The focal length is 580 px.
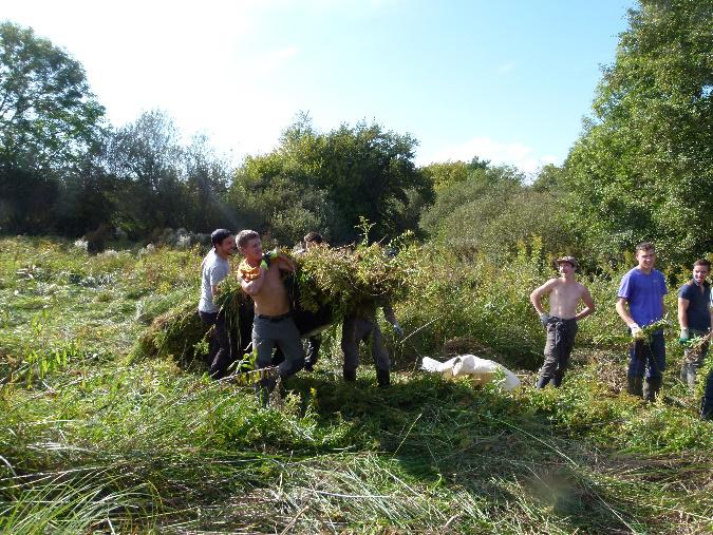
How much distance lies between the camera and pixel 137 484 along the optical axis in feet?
10.6

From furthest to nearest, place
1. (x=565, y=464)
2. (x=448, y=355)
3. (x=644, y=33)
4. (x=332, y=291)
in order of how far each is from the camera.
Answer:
(x=644, y=33) → (x=448, y=355) → (x=332, y=291) → (x=565, y=464)

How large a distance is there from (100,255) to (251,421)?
13.1 meters

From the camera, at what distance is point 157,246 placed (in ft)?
58.2

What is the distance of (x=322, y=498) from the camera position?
10.9 feet

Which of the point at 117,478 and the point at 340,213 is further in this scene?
the point at 340,213

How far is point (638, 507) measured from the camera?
350 cm

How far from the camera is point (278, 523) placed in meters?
3.11

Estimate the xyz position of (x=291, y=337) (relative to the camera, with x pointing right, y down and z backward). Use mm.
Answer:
(-577, 614, -5125)

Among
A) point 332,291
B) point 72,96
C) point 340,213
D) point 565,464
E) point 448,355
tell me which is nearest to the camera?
point 565,464

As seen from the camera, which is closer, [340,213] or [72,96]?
[340,213]

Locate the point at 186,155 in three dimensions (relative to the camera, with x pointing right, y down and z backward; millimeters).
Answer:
(-6370, -4194, -21781)

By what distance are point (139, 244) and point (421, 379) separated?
15071mm

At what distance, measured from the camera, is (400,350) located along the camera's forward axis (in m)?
7.65

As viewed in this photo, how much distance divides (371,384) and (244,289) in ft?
5.52

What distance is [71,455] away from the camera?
3.25 meters

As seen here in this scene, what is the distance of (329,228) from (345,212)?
130 inches

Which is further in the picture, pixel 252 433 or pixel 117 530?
pixel 252 433

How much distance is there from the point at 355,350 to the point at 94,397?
2.44 meters

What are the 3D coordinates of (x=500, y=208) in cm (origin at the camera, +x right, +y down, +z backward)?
(564, -232, -2284)

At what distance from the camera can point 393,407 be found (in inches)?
199

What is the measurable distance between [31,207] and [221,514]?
22889mm

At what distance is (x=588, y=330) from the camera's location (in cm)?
834
